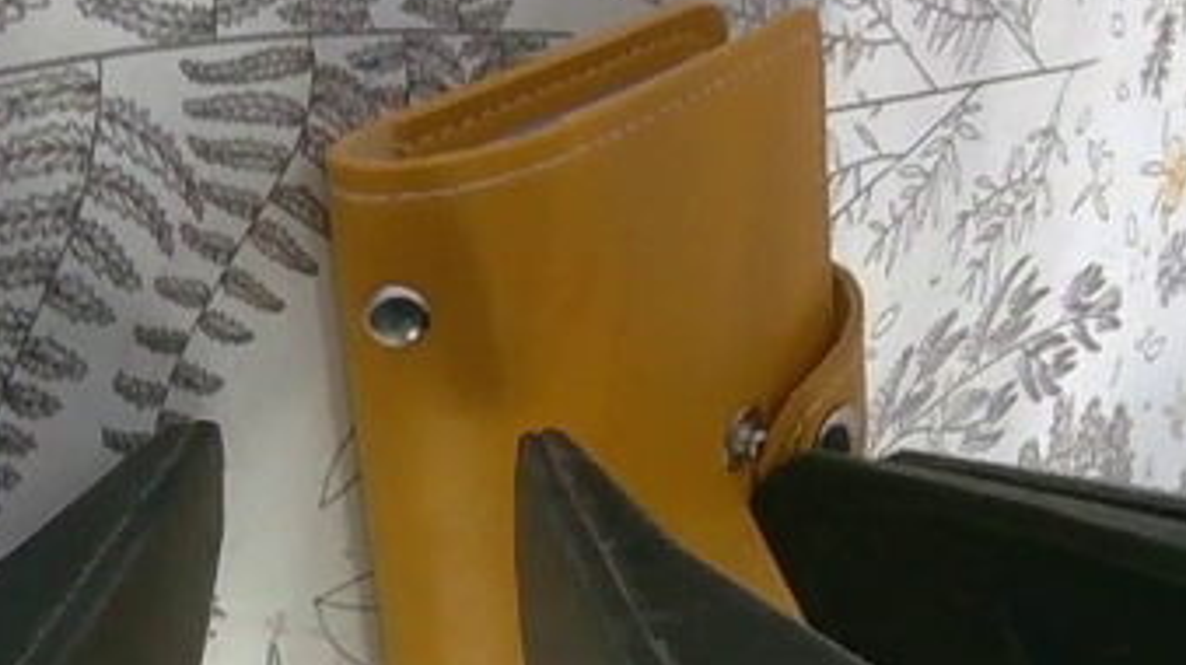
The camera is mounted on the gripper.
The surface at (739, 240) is 17 mm above the tabletop.
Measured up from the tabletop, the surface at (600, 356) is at 18 mm.
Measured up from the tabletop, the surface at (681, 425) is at 18 mm.
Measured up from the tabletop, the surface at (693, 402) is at 18 mm.
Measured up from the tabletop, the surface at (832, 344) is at 16 mm.
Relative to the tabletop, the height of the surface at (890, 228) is 0 mm.
